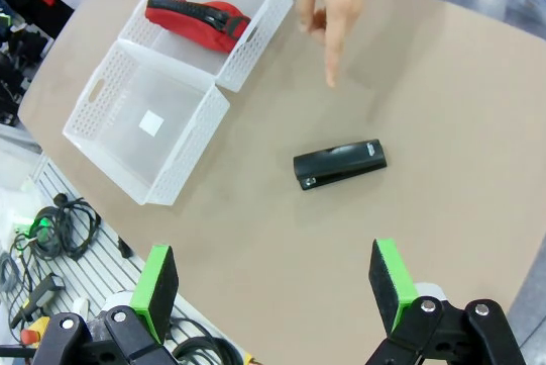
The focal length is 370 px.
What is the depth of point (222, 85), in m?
0.582
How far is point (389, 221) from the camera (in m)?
0.441
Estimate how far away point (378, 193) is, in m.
0.458
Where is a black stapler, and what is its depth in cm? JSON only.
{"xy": [340, 164], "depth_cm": 44.9}
